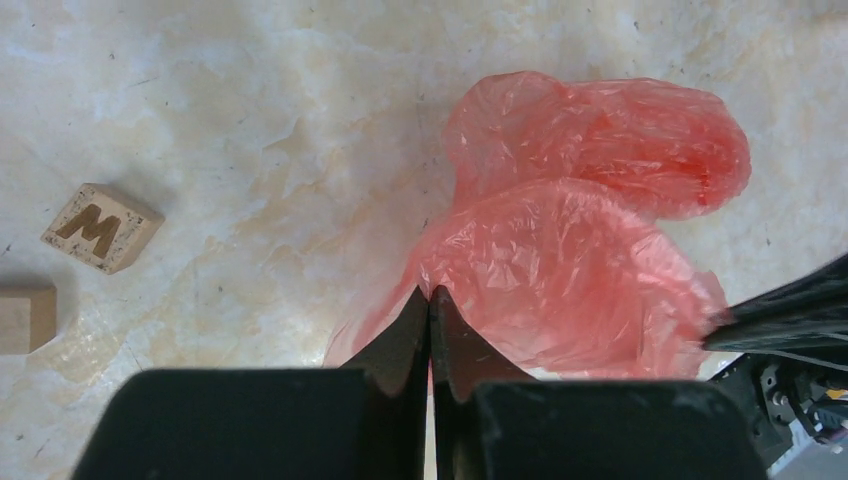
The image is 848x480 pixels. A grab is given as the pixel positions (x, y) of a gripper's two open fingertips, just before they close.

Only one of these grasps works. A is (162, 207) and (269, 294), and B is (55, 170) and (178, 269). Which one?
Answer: B

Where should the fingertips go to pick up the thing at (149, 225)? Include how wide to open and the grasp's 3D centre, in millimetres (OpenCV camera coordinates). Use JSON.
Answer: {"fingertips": [[58, 194], [168, 256]], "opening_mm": 53, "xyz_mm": [-151, -6, 205]}

